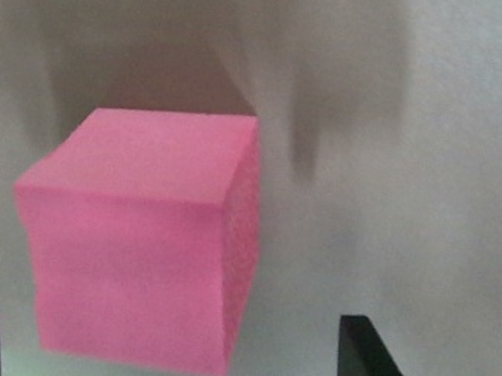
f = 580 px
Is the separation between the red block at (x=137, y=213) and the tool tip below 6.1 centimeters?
Yes.
